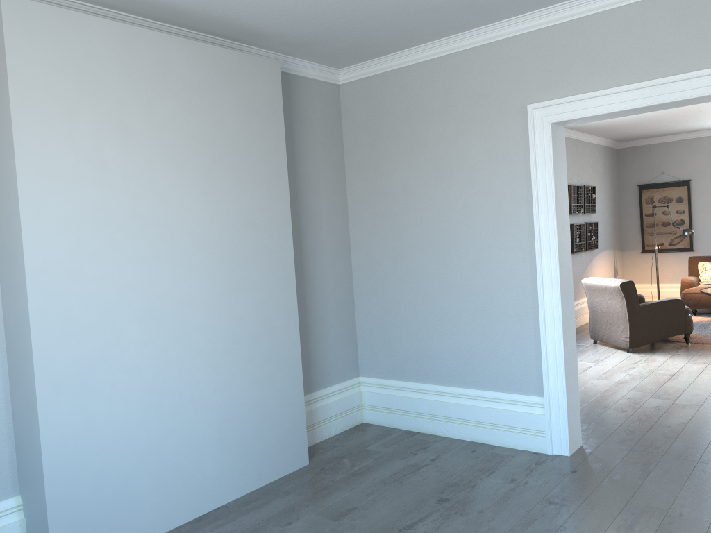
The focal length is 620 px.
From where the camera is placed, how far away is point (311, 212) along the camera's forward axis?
4.51 meters

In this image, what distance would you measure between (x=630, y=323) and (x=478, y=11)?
4.30 metres

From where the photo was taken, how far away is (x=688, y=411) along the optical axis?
15.0ft

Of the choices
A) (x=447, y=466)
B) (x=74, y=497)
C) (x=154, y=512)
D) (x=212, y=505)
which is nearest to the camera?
(x=74, y=497)

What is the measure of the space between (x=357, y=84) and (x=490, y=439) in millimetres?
2753

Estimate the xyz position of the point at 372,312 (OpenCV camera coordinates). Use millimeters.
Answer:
(131, 387, 4755)

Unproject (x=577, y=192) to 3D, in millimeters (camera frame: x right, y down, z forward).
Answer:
(3115, -982, 8646)

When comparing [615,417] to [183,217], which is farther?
[615,417]

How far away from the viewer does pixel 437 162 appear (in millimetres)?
4298

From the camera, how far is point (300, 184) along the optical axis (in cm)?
443

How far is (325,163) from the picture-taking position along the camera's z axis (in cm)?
465

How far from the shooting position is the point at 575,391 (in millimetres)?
3949

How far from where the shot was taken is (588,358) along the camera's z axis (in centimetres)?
656

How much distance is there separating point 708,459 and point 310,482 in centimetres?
236

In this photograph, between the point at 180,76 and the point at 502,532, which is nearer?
the point at 502,532

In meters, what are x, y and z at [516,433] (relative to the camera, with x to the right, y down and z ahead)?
(1.05, 1.12, 4.03)

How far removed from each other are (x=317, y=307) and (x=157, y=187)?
1691 millimetres

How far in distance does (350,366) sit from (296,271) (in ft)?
3.08

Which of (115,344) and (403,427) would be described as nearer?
(115,344)

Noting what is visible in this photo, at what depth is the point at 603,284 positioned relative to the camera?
6.89 m

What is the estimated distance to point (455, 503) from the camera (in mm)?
3285

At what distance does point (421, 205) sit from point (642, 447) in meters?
2.14

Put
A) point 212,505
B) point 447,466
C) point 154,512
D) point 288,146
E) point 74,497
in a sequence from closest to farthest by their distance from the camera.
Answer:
point 74,497, point 154,512, point 212,505, point 447,466, point 288,146
